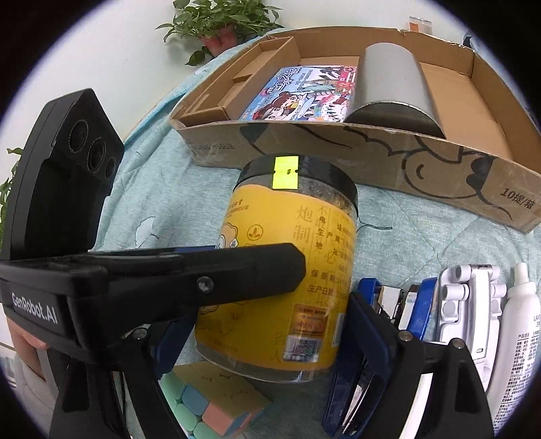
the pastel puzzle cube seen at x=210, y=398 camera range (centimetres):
8.5
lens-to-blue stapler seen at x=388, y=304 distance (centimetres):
11.0
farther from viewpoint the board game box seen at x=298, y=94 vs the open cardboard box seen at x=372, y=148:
board game box
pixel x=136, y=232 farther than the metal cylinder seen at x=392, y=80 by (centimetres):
13.8
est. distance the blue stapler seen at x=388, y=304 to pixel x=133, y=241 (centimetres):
28.6
